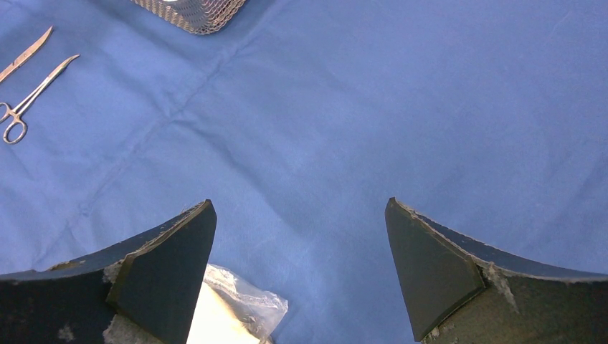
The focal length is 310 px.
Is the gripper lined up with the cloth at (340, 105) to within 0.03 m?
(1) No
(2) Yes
1
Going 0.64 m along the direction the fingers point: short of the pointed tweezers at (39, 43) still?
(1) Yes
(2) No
2
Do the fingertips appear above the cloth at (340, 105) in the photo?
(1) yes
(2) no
2
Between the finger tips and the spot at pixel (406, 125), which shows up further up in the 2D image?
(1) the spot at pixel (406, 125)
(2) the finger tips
1
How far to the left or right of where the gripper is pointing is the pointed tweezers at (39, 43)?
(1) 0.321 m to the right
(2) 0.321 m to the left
2
